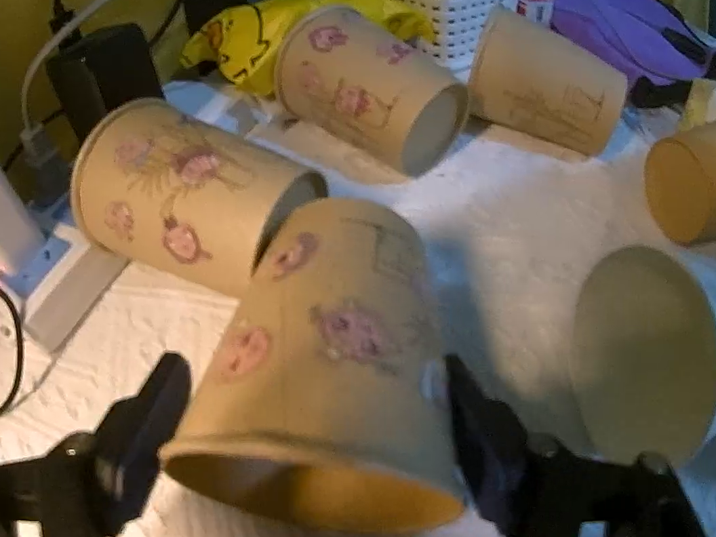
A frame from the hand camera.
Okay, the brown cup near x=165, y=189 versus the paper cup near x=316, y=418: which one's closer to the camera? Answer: The paper cup.
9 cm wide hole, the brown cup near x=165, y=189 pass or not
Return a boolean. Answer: True
